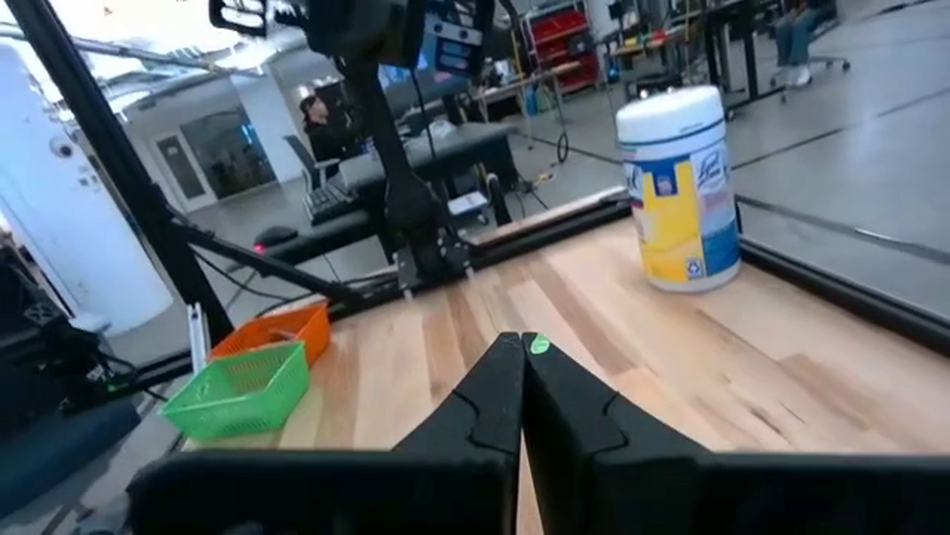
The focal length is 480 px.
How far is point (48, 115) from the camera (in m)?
3.65
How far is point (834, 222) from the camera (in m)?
2.41
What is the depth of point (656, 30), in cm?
476.5
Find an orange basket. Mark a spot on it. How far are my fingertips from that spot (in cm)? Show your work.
Where the fingertips would meet: pixel (523, 353), depth ≈ 10.9 cm
Orange basket: pixel (312, 317), depth ≈ 69.2 cm
Ahead = object depth - fingertip depth = 69.2 - 10.9 = 58.3 cm
Right of the fingertips ≈ -24.6 cm
Down from the fingertips ≈ 4.8 cm
Distance = √(ahead² + right² + down²) = √(58.3² + (-24.6)² + 4.8²) = 63.5 cm
